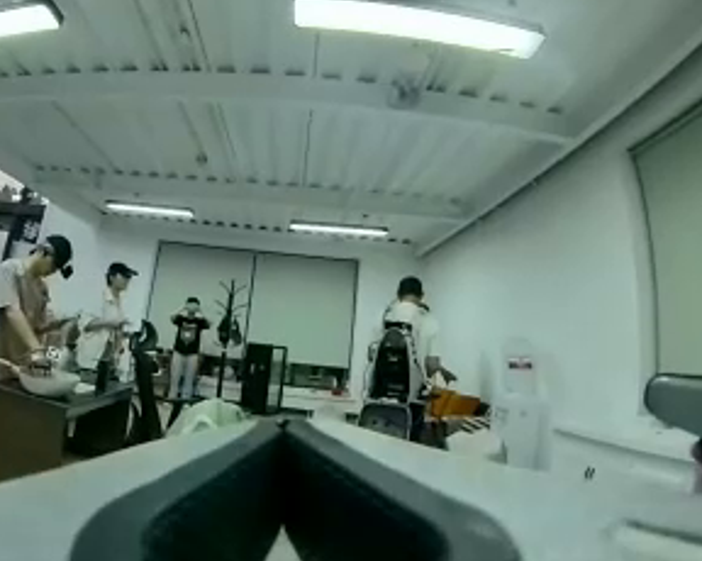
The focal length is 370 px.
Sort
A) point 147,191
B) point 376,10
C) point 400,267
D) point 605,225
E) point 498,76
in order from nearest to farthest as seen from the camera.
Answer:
point 376,10, point 498,76, point 605,225, point 147,191, point 400,267

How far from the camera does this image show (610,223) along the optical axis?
99.46 inches

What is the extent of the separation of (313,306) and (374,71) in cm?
309.8

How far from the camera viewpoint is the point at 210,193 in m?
3.912

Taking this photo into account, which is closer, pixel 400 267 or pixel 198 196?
pixel 198 196

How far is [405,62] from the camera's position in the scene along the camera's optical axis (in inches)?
81.73

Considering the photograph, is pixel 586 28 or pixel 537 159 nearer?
pixel 586 28

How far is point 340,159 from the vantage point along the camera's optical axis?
340.6cm

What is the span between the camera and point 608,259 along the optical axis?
254.1 cm

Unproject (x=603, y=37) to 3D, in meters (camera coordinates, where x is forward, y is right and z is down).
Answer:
(1.723, 1.521, -1.334)

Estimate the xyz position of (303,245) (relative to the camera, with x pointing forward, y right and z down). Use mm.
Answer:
(4693, -604, -453)

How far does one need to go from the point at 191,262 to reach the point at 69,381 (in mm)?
3278

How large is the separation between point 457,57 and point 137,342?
2544 millimetres

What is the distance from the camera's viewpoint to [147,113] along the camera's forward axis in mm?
2570

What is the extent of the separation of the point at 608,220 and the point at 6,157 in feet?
19.303

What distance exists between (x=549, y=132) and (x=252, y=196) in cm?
299.2

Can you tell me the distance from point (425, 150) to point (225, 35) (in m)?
1.959

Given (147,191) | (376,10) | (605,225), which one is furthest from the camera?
(147,191)

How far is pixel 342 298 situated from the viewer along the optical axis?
478.5 cm

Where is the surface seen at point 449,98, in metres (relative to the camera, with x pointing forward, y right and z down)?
(2.366, 0.710, -1.226)

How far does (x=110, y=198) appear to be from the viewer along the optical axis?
12.923 feet

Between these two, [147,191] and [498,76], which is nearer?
[498,76]

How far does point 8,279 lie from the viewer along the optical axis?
1396mm
